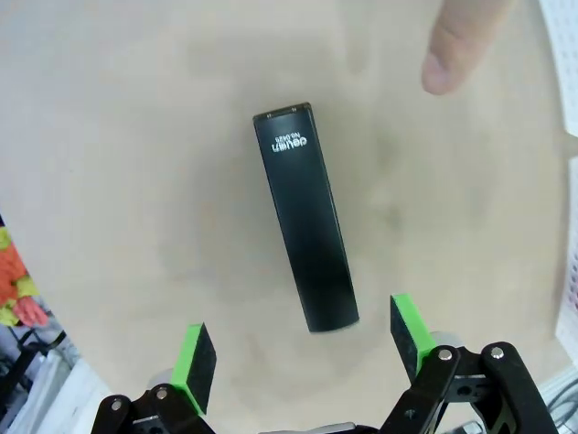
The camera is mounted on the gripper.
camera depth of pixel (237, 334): 9.1 inches.
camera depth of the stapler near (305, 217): 6.1 inches.
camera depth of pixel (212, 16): 6.2 inches.
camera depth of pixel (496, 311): 9.3 inches.
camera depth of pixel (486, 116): 7.2 inches.
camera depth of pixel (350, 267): 8.4 inches.
